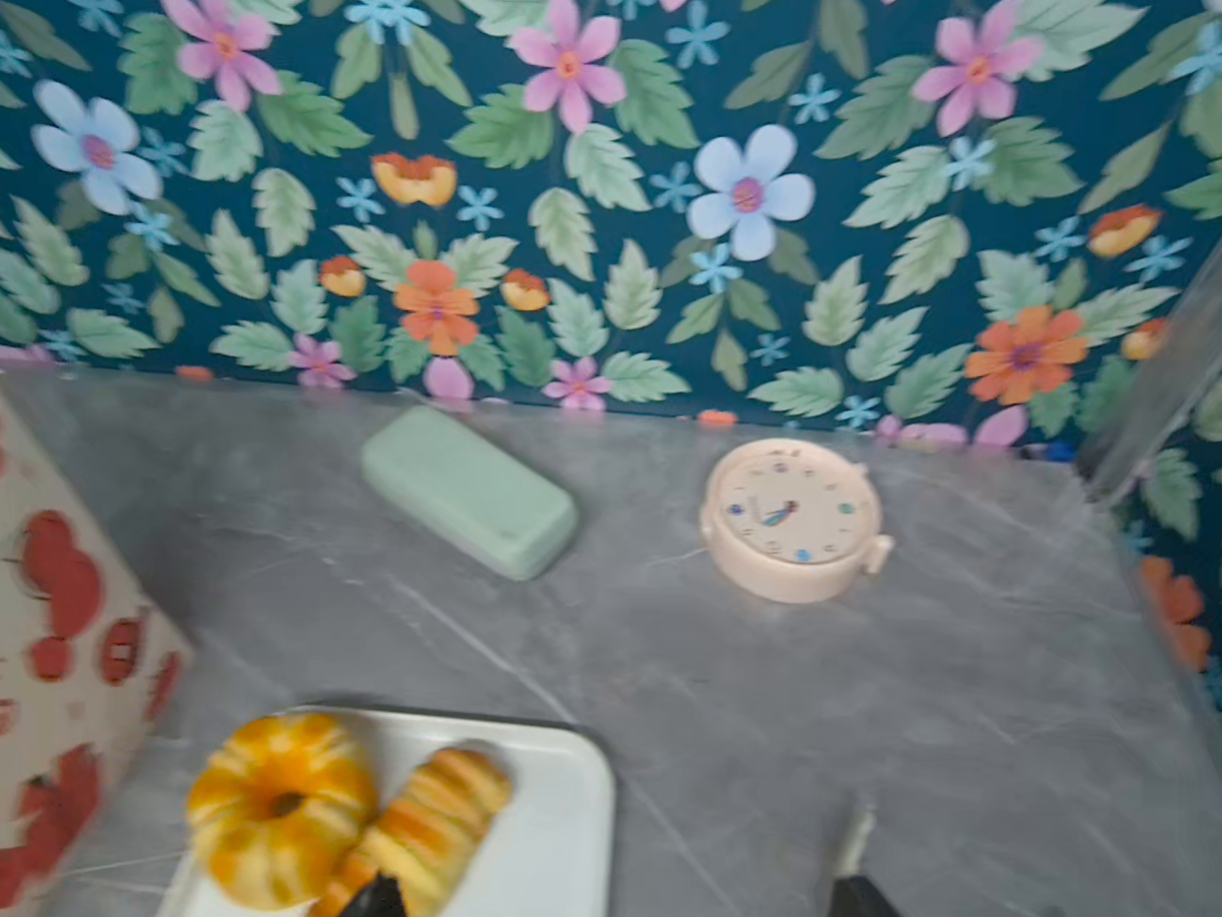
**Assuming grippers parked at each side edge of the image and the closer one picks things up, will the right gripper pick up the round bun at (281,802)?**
no

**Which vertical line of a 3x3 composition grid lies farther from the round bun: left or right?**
right

